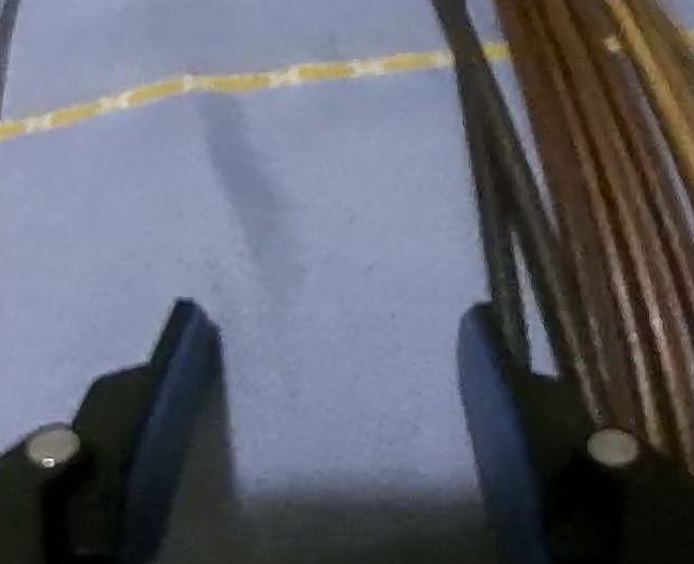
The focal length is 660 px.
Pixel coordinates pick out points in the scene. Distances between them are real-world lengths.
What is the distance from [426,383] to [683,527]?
6.5 centimetres

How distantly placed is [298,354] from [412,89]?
6.8cm

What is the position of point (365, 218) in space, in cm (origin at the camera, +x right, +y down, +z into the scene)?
(0.4, -1.3, 13.9)

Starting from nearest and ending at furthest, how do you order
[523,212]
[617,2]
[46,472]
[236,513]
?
[46,472] → [236,513] → [523,212] → [617,2]

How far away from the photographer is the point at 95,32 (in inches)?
6.07

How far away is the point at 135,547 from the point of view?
2.91 inches

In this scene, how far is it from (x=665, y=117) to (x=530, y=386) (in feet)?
0.305

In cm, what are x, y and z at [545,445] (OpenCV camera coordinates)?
(2.6, 2.2, 8.4)

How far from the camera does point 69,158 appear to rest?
14.1 centimetres

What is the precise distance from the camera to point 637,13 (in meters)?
0.160

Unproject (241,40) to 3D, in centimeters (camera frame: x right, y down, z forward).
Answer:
(-2.6, -5.9, 15.5)

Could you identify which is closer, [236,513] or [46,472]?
[46,472]

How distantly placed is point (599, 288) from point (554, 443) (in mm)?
59

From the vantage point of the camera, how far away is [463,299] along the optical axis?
0.438 feet

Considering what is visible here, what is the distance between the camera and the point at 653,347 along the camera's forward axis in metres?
0.130

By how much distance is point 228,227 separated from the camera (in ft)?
0.448

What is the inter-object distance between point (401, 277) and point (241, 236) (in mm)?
34

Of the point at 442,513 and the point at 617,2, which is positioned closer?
the point at 442,513

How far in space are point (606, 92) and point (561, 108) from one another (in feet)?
0.050

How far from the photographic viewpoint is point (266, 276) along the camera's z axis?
0.133 meters

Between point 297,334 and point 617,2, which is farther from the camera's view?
point 617,2

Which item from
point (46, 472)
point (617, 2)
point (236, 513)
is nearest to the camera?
point (46, 472)

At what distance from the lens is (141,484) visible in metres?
0.081
